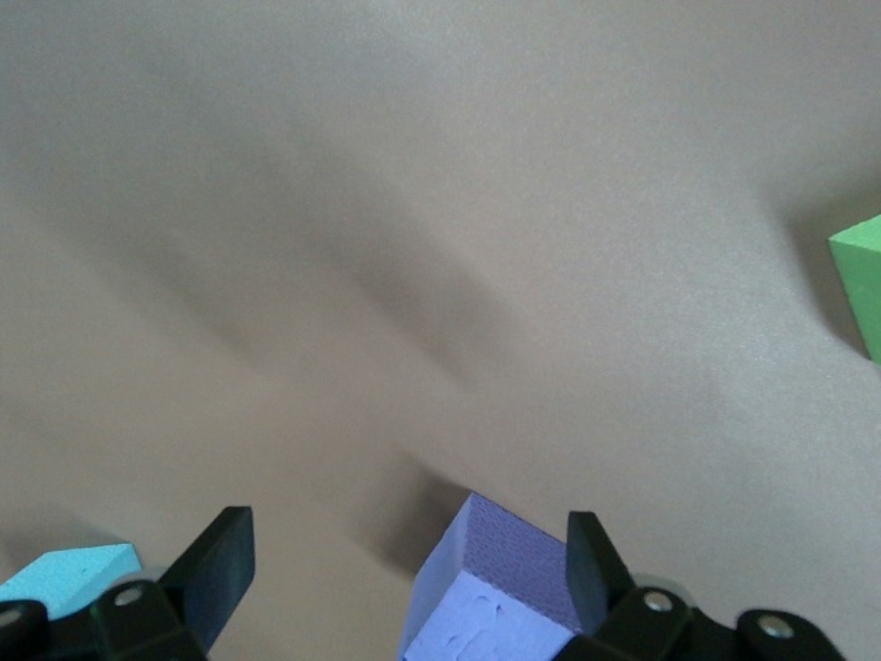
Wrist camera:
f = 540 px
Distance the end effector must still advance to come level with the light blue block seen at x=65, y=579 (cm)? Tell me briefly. 11.0 centimeters from the fingertips.
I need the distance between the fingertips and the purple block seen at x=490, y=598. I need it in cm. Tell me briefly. approx 7.0 centimeters
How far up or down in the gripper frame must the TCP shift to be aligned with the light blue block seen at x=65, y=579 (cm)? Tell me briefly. I'd say 7.6 centimeters down.
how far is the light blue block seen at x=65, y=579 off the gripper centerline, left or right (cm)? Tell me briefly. Best guess: 19.1 centimeters to the left.
